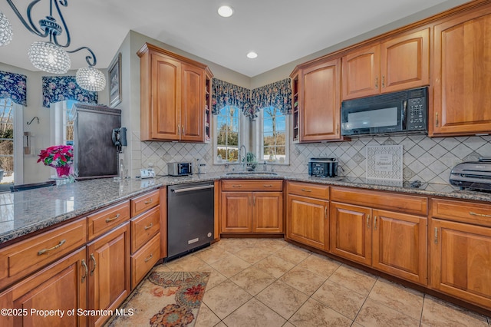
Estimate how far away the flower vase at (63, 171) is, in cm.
248.2
